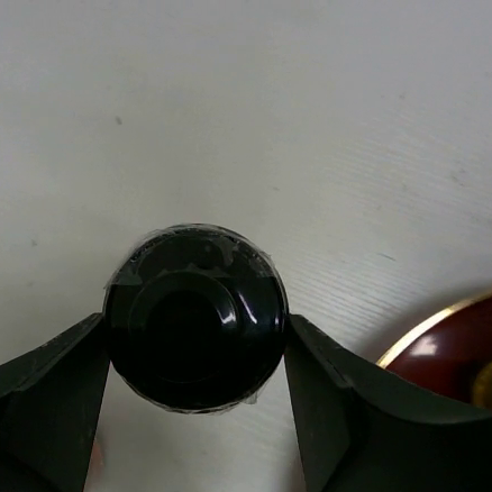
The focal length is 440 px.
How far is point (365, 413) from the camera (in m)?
0.07
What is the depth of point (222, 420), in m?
0.24
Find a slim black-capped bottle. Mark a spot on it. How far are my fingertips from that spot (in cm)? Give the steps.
Where the fingertips would meet: pixel (196, 324), depth ≈ 14.9 cm
Slim black-capped bottle: pixel (194, 318), depth ≈ 11.8 cm
Ahead = object depth − fingertip depth = 11.8 − 14.9 = -3.1 cm
Right of the fingertips ≈ 0.0 cm
Down from the fingertips ≈ -0.5 cm
Distance = √(ahead² + right² + down²) = √((-3.1)² + 0.0² + (-0.5)²) = 3.1 cm
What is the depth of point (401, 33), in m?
0.27
